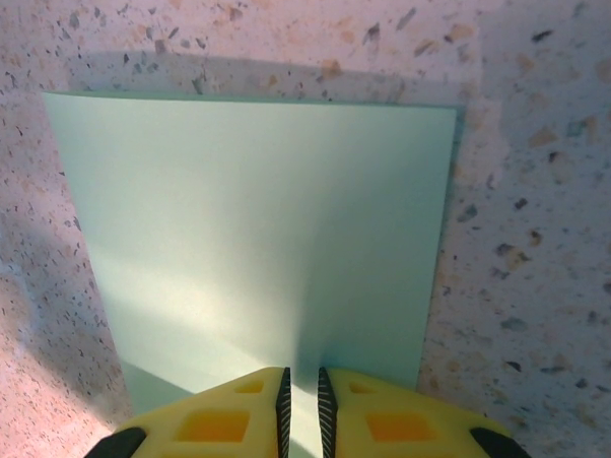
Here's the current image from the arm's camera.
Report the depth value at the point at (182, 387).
Estimated at 4.9 in.
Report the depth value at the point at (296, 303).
Estimated at 3.5 in.
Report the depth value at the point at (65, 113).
Estimated at 4.2 in.
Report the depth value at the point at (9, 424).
Estimated at 9.3 in.
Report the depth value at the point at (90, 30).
Estimated at 3.7 in.
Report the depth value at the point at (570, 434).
Estimated at 2.7 in.
